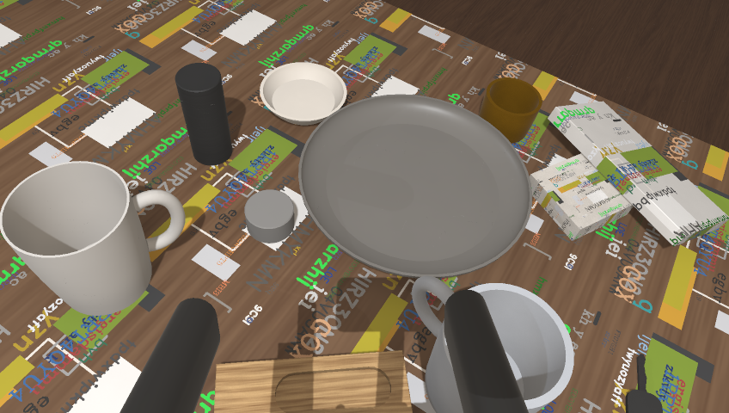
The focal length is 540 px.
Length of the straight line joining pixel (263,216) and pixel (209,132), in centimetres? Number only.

8.7

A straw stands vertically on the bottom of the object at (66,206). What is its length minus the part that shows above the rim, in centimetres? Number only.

8.4

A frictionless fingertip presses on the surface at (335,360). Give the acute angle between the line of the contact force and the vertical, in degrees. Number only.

0

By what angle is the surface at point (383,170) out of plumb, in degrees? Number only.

90

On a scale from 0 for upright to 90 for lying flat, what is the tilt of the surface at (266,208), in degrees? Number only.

90

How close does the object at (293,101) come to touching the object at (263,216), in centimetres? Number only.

8.7

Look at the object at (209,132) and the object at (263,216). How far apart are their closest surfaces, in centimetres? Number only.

6.0

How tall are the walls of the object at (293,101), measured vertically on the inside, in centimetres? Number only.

1.3

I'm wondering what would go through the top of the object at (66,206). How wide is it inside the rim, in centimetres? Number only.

7.2

